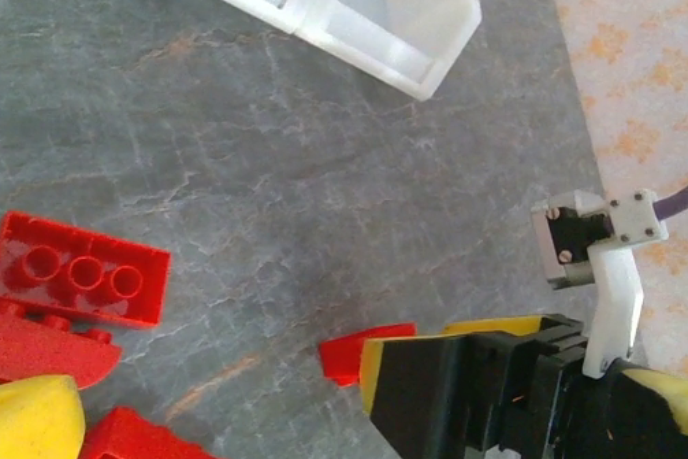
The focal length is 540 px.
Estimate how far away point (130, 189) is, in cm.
24.8
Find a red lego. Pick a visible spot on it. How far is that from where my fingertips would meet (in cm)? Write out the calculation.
Where the fingertips would meet: at (340, 400), depth ~ 9.4 cm
Red lego: at (62, 269), depth ~ 20.2 cm
Ahead = object depth - fingertip depth = 20.2 - 9.4 = 10.8 cm
Right of the fingertips ~ -10.4 cm
Down from the fingertips ~ -0.9 cm
Straight-line distance = sqrt(ahead**2 + right**2 + down**2) = sqrt(10.8**2 + (-10.4)**2 + (-0.9)**2) = 15.0 cm
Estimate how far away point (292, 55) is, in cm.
34.5
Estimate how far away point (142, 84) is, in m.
0.267
